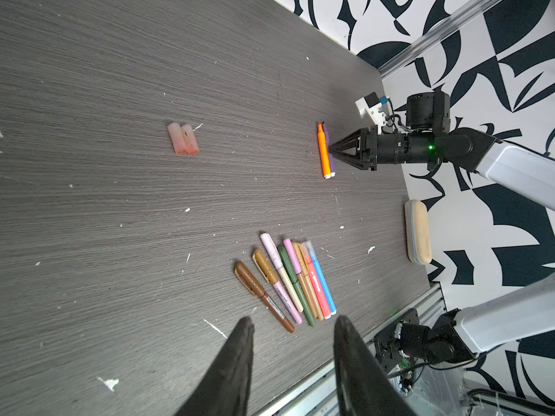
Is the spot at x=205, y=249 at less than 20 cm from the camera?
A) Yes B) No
B)

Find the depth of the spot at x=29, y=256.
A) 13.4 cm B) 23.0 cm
B)

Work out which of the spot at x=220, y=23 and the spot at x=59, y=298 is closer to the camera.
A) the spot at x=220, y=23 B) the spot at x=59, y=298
B)

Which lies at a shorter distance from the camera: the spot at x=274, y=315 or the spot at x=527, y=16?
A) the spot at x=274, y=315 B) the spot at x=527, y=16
A)

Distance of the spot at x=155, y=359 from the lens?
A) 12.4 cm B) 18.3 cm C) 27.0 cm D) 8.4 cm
C)

